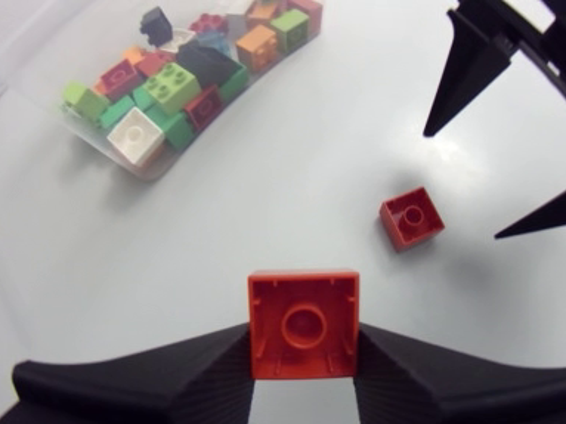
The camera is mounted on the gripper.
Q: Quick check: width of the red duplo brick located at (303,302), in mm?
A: approx. 31 mm
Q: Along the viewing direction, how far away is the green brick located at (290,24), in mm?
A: approx. 241 mm
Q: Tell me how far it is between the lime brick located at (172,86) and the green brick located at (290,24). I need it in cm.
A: approx. 11.7 cm
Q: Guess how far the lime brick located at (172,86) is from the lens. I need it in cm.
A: approx. 20.3 cm
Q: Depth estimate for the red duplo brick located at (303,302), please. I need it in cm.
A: approx. 9.6 cm
